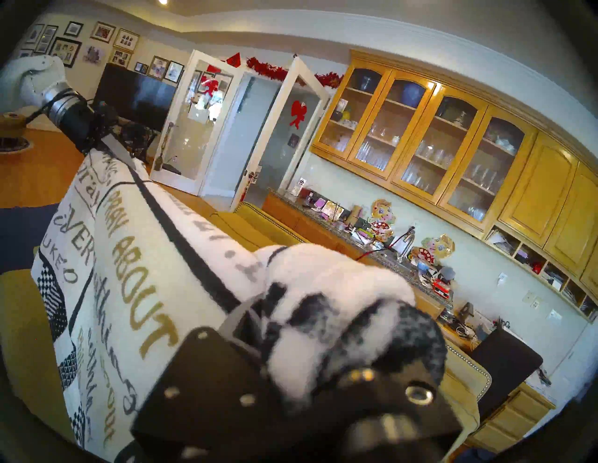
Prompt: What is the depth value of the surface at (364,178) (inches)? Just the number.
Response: 82.2

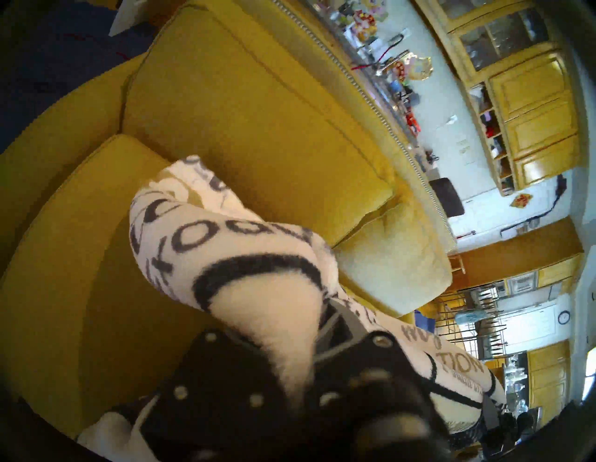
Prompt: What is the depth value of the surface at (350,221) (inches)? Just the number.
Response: 24.9

